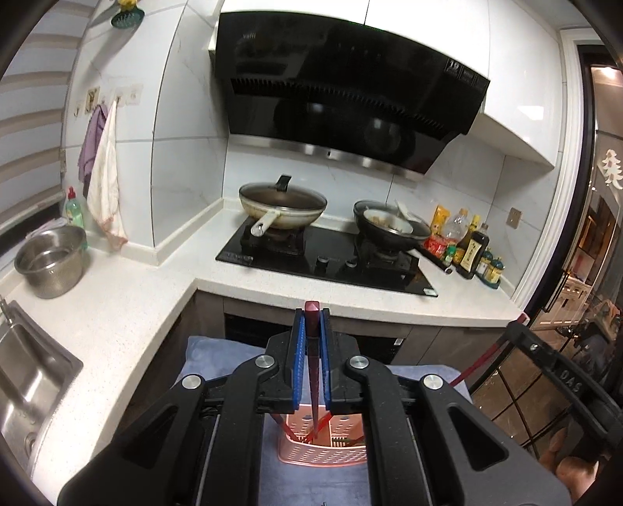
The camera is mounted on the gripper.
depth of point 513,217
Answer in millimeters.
About 901 millimeters.
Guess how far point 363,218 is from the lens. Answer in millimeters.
About 832 millimeters.
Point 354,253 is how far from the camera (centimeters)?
About 93.2 centimeters.
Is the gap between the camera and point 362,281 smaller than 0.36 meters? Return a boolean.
False
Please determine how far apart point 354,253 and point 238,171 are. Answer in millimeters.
About 653 millimeters.
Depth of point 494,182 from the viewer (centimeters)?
About 102.6 centimeters.
